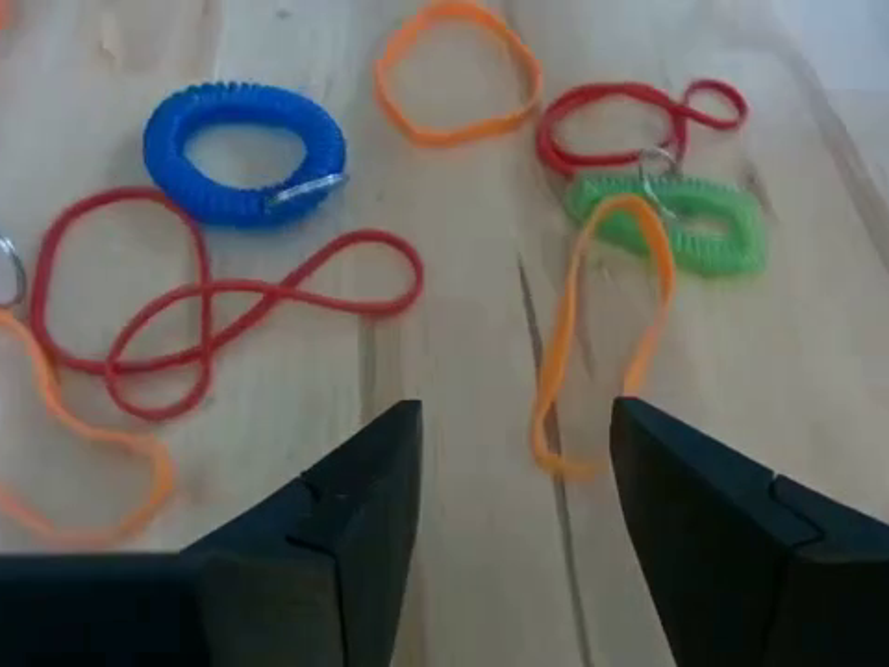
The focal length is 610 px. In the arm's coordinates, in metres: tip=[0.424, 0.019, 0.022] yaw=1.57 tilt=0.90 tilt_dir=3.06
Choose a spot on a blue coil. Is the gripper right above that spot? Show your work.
Blue coil: pixel (206, 104)
Going straight down, the gripper lands at: (504, 486)
Offset right in the image ≈ -0.085 m
Offset up in the image ≈ 0.102 m
Image right, in the arm's axes = (cos(yaw), sin(yaw)) = (cos(1.57), sin(1.57)) = (0.001, 1.000)
Image up, in the arm's axes = (-sin(yaw), cos(yaw)) = (-1.000, 0.001)
Move = offset right × image right + offset up × image up = -0.085 × (0.001, 1.000) + 0.102 × (-1.000, 0.001) = (-0.102, -0.085) m
Goal = tip + move = (0.424, 0.019) + (-0.102, -0.085) = (0.322, -0.066) m
Distance to move = √((-0.102)² + (-0.085)²) = 0.133 m
Lined up (within 0.02 m)? 0.133 ≥ 0.02, so no
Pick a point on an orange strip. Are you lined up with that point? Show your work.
Orange strip: pixel (556, 464)
Going straight down, the gripper lands at: (504, 486)
Offset right in the image ≈ 0.012 m
Offset up in the image ≈ 0.005 m
Image right, in the arm's axes = (cos(yaw), sin(yaw)) = (cos(1.57), sin(1.57)) = (0.001, 1.000)
Image up, in the arm's axes = (-sin(yaw), cos(yaw)) = (-1.000, 0.001)
Move = offset right × image right + offset up × image up = 0.012 × (0.001, 1.000) + 0.005 × (-1.000, 0.001) = (-0.005, 0.012) m
Goal = tip + move = (0.424, 0.019) + (-0.005, 0.012) = (0.419, 0.031) m
Distance to move = √((-0.005)² + 0.012²) = 0.013 m
Lined up (within 0.02 m)? 0.013 < 0.02, so yes
